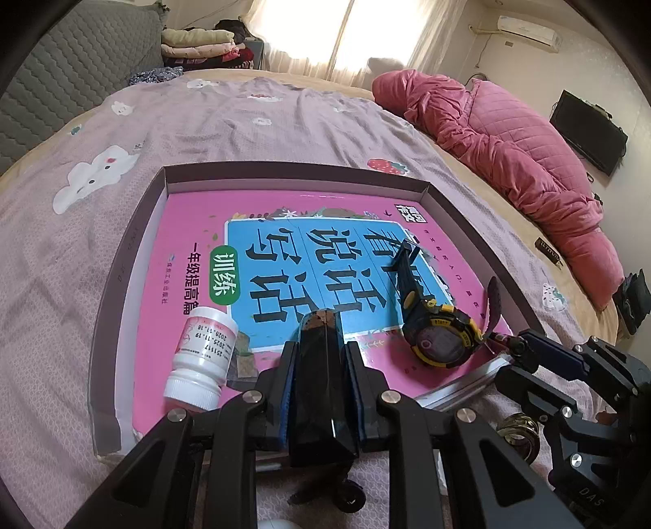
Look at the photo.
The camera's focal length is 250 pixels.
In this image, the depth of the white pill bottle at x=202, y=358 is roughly 3.7 inches.
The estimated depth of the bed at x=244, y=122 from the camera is 13.7 inches.
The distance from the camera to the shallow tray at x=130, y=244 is 4.9 inches.
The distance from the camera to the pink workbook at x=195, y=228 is 6.9 inches.
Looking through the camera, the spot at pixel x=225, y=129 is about 12.7 inches away.
